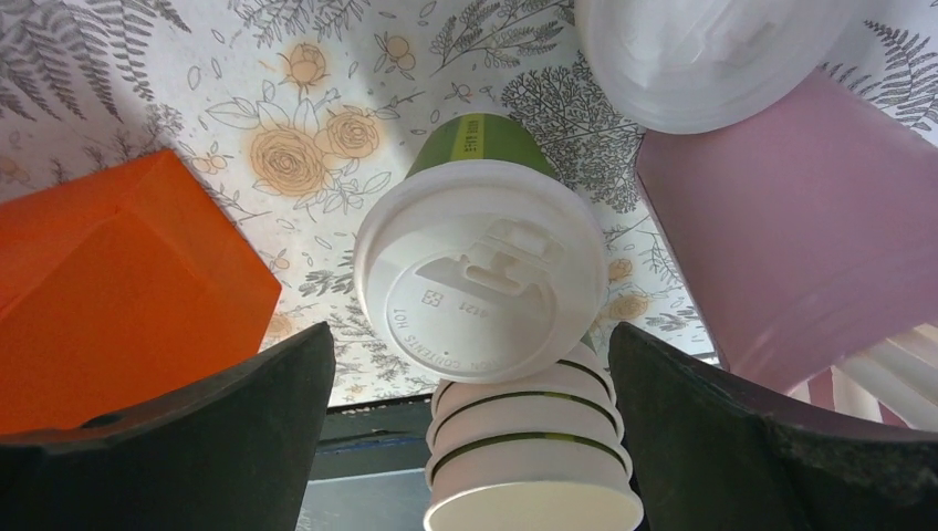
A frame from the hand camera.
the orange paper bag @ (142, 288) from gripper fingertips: 16.3 cm.
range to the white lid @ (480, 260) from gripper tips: 2.2 cm.
